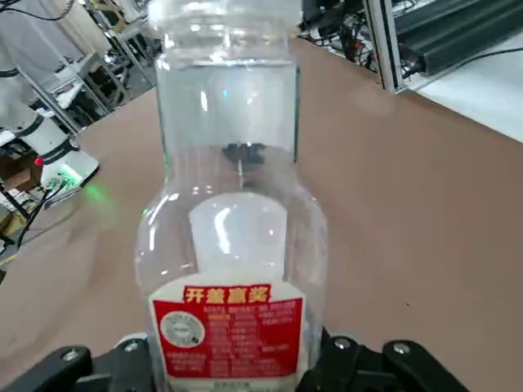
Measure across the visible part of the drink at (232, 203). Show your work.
Physical size ≈ 5.9 cm
Edges: (153, 203), (316, 203)
Size in the image = 316 - 153 = 163 px
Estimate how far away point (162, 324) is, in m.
0.101
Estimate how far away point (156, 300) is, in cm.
10.0
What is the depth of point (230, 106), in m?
0.102
